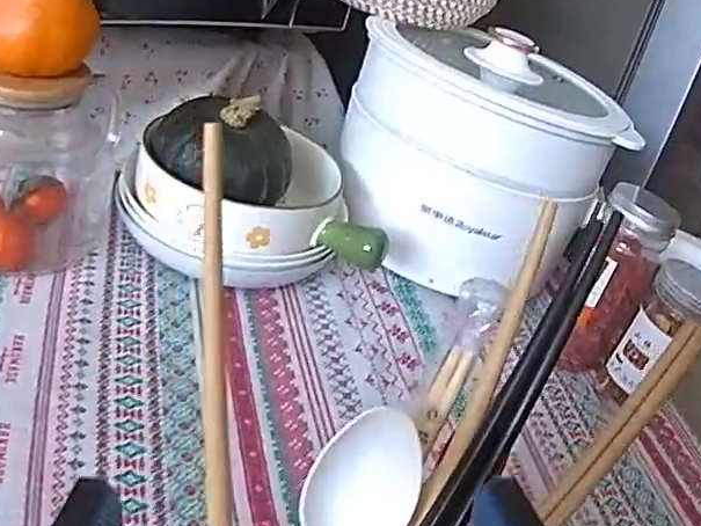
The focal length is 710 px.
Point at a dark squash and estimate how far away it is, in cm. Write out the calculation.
Location: (257, 158)
Edges: (146, 148), (290, 152)
Size in pixels = sqrt((290 - 146)^2 + (152 - 148)^2) = 144 px
Real size: about 10.1 cm
Distance from the camera = focal length * real size / size in pixels = 710 * 10.1 / 144 = 49.8 cm
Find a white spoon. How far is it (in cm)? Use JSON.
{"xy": [360, 492], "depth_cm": 21.4}
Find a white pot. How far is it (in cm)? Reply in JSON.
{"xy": [464, 126], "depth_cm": 48.2}
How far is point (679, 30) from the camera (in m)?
0.617
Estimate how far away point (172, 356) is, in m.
0.437
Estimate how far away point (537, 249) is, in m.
0.206
